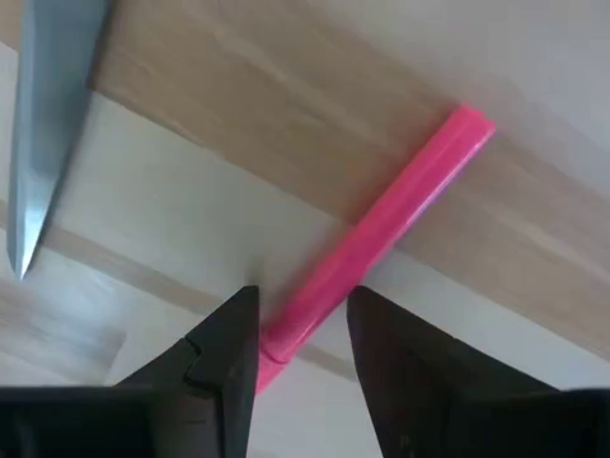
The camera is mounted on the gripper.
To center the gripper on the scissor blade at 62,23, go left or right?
left
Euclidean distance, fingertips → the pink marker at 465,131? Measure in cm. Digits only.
5.5
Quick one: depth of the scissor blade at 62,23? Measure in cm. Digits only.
8.1
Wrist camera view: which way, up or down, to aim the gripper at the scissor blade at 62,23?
up
